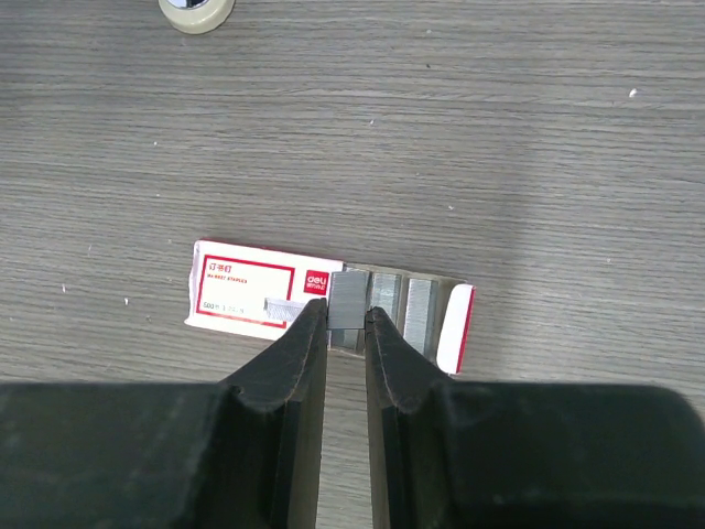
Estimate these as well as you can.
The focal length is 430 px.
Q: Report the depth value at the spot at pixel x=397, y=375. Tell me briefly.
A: The depth is 8.5 cm.
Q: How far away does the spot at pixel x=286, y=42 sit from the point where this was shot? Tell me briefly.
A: It's about 20.4 cm away.
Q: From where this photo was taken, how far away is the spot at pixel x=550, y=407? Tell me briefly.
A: 3.4 cm, roughly.
